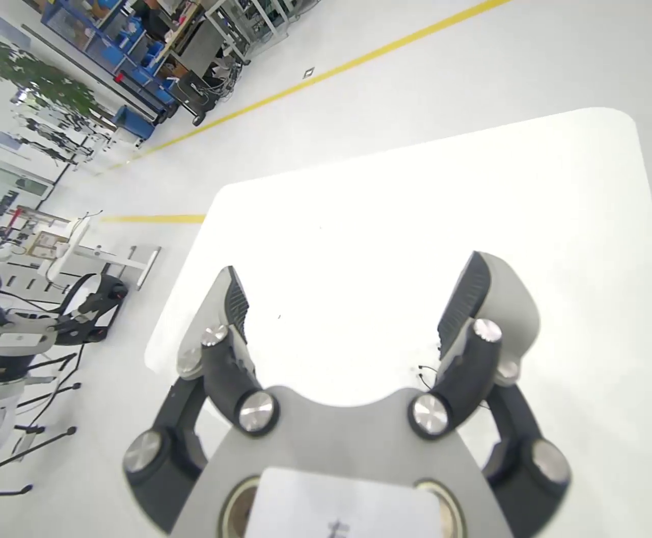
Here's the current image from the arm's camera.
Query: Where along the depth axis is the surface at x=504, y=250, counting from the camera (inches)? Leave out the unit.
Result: 12.4
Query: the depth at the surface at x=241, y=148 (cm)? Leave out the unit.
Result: 244.5
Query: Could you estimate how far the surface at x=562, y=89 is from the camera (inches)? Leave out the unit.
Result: 40.9
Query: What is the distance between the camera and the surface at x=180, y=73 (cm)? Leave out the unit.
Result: 322.1
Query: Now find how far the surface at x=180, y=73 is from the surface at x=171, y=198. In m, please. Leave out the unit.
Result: 1.897
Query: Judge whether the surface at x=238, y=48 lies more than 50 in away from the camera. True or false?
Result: True
